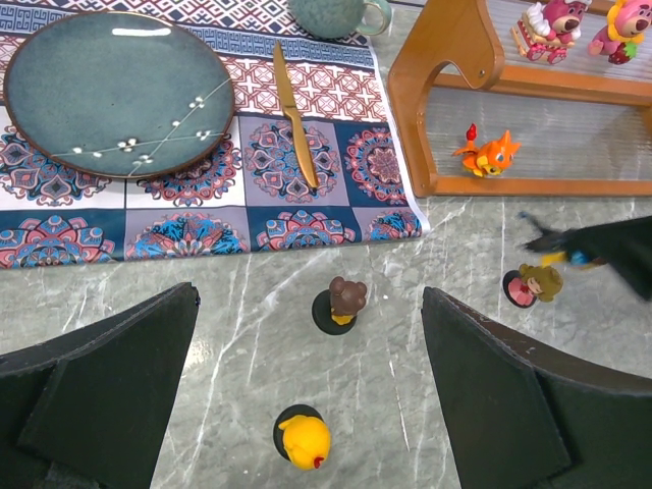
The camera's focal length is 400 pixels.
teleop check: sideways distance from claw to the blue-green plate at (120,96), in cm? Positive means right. -21.2
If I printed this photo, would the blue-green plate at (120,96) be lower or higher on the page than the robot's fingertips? Higher
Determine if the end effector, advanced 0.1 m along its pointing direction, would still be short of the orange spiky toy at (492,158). Yes
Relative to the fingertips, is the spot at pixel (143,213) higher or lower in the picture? Higher
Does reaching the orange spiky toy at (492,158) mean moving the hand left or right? right
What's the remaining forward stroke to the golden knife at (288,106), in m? 0.351
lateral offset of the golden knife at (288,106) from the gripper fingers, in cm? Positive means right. -4.2
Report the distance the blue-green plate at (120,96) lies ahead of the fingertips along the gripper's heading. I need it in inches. 11.9
